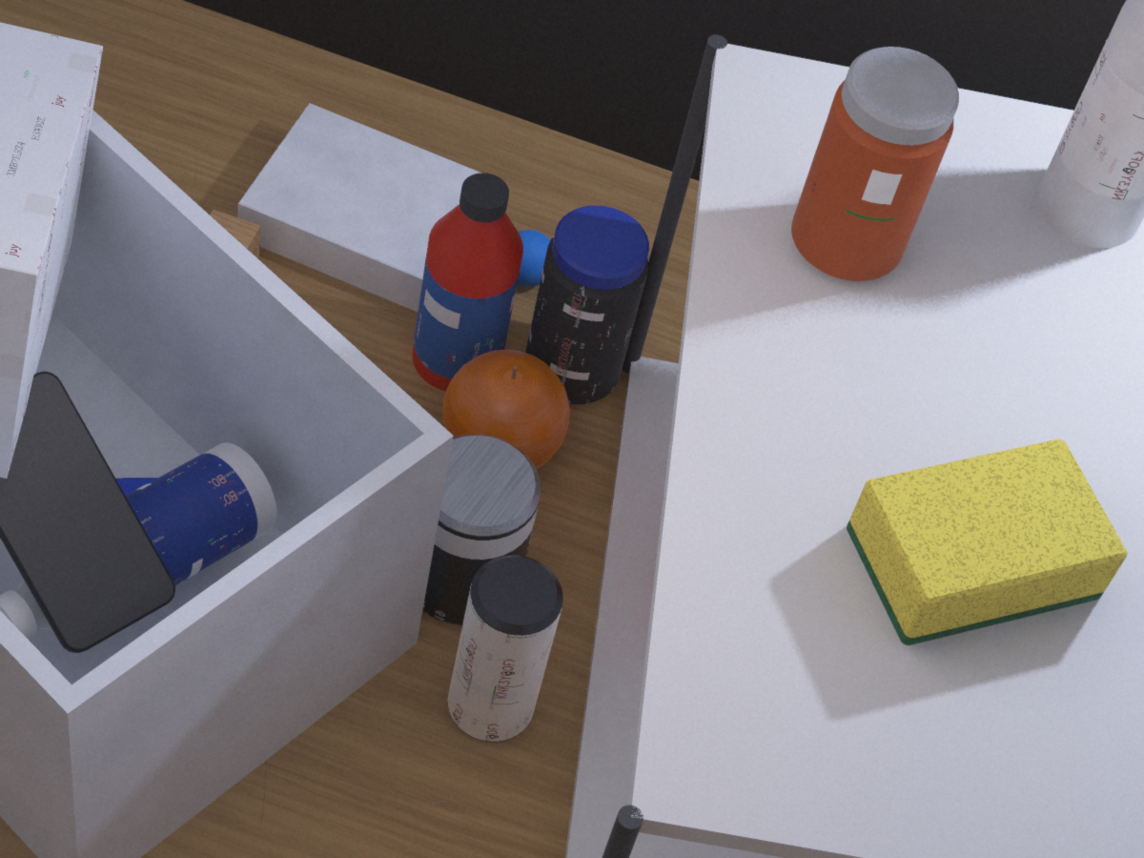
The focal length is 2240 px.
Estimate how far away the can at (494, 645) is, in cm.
129.4
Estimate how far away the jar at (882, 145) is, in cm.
120.4
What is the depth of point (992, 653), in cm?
107.3
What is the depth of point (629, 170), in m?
1.653
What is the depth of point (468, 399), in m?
1.423
